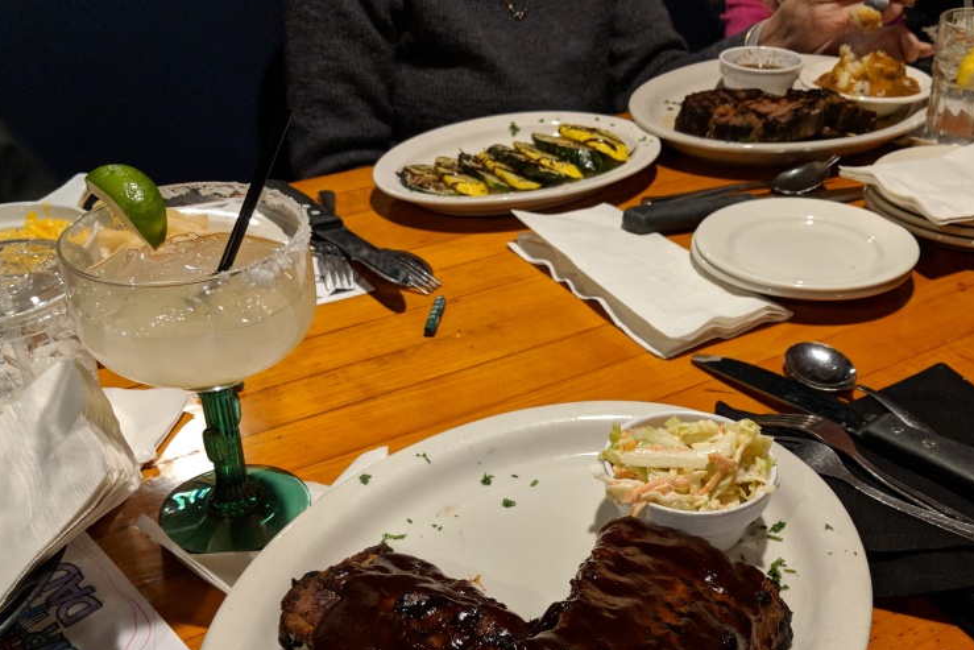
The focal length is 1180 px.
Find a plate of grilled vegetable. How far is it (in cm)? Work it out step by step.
Position in the image: (513, 162)
Edge pixels: (373, 178), (660, 144)
Apparent size = √((660 − 373)² + (178 − 144)²) = 289 px
Actual size ≈ 21.6 cm
Distance from the camera = focal length × actual size ÷ apparent size = 1180 × 21.6 ÷ 289 = 88.2 cm
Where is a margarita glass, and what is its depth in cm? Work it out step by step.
Position in the image: (200, 336)
Edge pixels: (169, 186), (245, 550)
Apparent size = √((245 − 169)² + (550 − 186)²) = 372 px
Actual size ≈ 16.2 cm
Distance from the camera = focal length × actual size ÷ apparent size = 1180 × 16.2 ÷ 372 = 51.4 cm
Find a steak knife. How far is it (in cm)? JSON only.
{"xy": [917, 448], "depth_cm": 56.2}
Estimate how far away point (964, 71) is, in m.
0.880
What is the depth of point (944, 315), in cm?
71.6
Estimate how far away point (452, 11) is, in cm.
105.7
